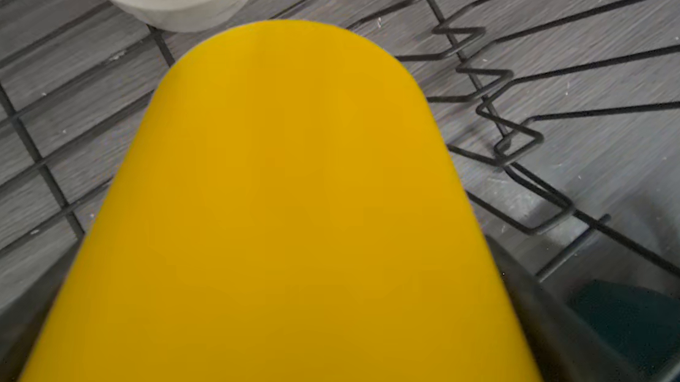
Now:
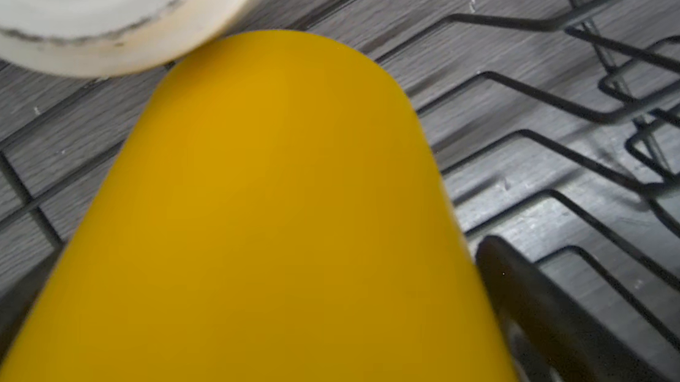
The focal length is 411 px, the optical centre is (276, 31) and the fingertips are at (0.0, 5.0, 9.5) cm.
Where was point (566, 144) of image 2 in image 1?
[444, 124]
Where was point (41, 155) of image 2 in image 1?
[45, 133]
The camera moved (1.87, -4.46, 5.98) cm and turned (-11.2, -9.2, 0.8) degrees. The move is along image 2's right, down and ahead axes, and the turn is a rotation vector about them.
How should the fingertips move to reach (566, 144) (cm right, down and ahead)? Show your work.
Match in image 1: (444, 124)
Lens distortion: small
Corrected for the turn = (444, 124) rotated by (11.2, 9.2, -0.8) degrees = (523, 43)
Shift in y = 43 - 144 = -101 px
Pixels from centre = 43 - 31 = 12 px
Depth = (focal length * move down - pixels from centre * move ahead) / shift = (411 * (-4.46) - 12 * 5.98) / (-101) = (-1833.06 - 71.76) / (-101) = -1904.82 / (-101) = 18.9 cm
Right of the camera ≈ 13.4 cm
Down from the camera ≈ 4.9 cm
Offset = (right, down, depth) - fingertips = (13.4, 4.9, 18.9) - (0.0, 5.0, 9.5) = (13.4, -0.1, 9.4) cm
If I closed now, would that point be between the fingertips? no
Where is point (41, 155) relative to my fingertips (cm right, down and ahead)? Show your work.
Match in image 1: (45, 133)
Lens distortion: small
Corrected for the turn = (45, 133) rotated by (11.2, 9.2, -0.8) degrees = (131, 49)
Shift in y = 49 - 155 = -106 px
Pixels from centre = 49 - 31 = 18 px
Depth = (focal length * move down - pixels from centre * move ahead) / shift = (411 * (-4.46) - 18 * 5.98) / (-106) = (-1833.06 - 107.64) / (-106) = -1940.7 / (-106) = 18.3 cm
Right of the camera ≈ -10.5 cm
Down from the camera ≈ 5.2 cm
Offset = (right, down, depth) - fingertips = (-10.5, 5.2, 18.3) - (0.0, 5.0, 9.5) = (-10.5, 0.2, 8.8) cm
If I closed now, would that point be between the fingertips? no
